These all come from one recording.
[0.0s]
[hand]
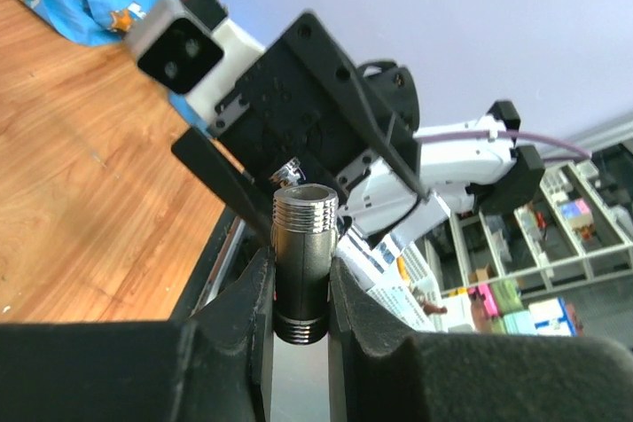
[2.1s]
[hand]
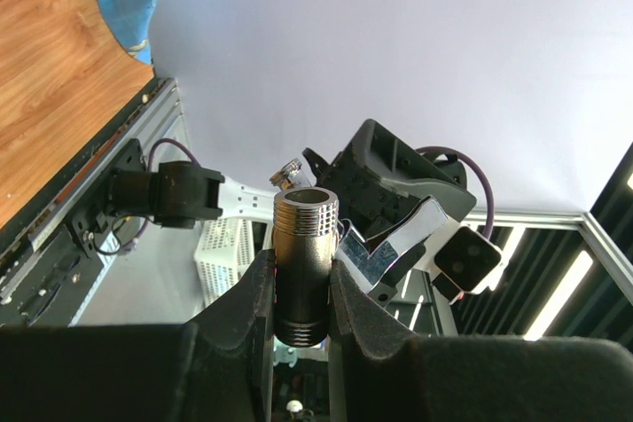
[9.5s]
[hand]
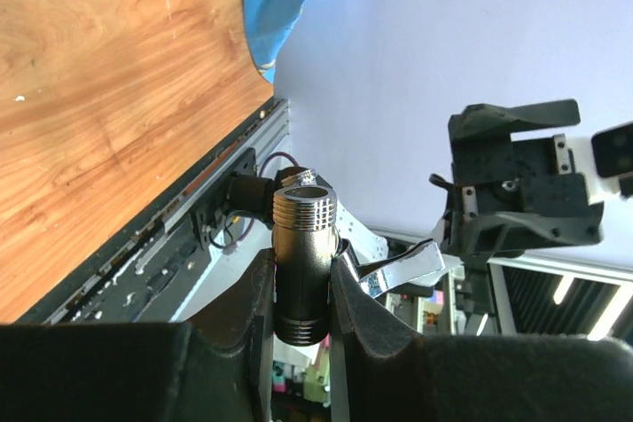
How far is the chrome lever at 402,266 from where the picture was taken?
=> 0.574 meters
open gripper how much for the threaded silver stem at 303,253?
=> 0.017 meters
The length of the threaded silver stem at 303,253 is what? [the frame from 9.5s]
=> 0.053 meters
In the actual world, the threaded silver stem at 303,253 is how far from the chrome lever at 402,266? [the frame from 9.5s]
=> 0.481 meters
